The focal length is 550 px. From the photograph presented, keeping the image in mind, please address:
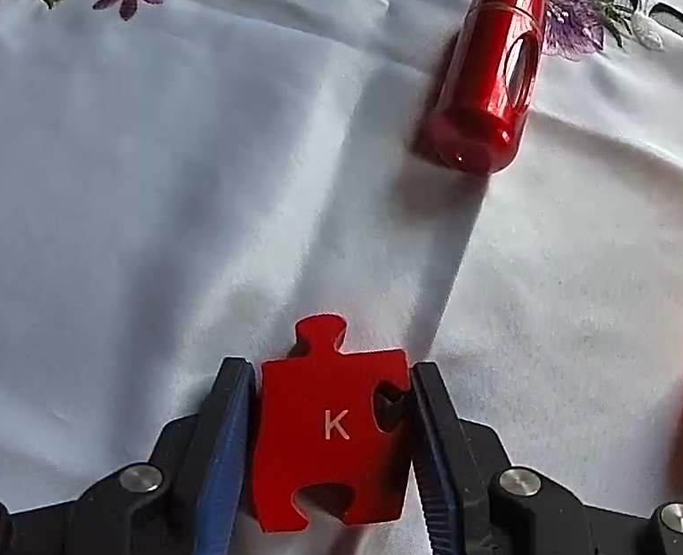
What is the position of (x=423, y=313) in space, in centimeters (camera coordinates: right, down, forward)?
(2.0, 0.9, 13.4)

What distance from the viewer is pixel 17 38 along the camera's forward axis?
152 mm

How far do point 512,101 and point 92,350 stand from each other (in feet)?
0.42

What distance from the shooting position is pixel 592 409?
129mm

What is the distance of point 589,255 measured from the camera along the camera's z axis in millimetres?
144

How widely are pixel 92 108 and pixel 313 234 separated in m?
0.08

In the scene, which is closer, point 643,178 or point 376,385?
point 376,385

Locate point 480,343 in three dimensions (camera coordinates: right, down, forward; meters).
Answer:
(0.035, 0.017, 0.133)

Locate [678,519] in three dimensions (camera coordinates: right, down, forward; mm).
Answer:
(52, 38, 67)

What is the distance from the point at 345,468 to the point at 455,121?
3.57 inches

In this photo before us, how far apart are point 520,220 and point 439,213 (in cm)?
2.4

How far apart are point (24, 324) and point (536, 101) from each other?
16.4 centimetres

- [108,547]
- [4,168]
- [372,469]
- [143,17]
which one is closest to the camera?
[108,547]

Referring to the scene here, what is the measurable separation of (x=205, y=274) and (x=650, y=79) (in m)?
0.17

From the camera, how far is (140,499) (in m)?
0.07

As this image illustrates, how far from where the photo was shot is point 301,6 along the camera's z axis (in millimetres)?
166

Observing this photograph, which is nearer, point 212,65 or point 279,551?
point 279,551

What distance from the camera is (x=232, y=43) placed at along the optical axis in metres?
0.16

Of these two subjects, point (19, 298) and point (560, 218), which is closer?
point (19, 298)

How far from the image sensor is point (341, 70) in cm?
15.9

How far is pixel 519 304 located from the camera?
0.14m

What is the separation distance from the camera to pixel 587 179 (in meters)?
0.15

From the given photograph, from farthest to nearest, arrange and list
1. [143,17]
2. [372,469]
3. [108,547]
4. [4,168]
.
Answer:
[143,17], [4,168], [372,469], [108,547]
